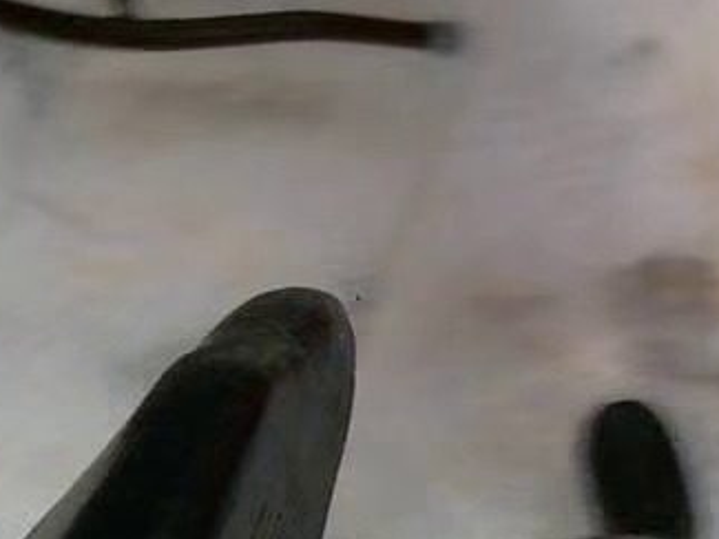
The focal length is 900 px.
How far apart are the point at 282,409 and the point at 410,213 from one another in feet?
2.04

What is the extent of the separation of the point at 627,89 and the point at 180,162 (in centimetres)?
38.7

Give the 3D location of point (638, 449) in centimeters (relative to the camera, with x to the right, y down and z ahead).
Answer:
(18.8, 12.2, 57.9)

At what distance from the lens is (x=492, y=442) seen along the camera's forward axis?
0.63 m

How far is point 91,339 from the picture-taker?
76.2 centimetres

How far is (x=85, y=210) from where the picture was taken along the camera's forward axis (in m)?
0.81

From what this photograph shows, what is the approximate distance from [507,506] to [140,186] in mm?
417

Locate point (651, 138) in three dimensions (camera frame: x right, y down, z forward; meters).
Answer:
(0.216, -0.098, 0.629)

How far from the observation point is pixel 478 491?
24.77 inches

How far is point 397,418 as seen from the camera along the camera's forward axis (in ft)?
2.15

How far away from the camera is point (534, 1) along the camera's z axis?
71.1 centimetres

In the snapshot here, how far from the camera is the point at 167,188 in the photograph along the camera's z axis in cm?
79.0

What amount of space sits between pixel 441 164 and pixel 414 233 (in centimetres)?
6.0

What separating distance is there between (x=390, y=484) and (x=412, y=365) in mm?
88

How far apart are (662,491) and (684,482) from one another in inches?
0.84

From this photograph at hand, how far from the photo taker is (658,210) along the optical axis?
0.62 m

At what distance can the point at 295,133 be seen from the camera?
768mm

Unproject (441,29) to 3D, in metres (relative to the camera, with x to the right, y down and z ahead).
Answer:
(0.070, -0.204, 0.743)
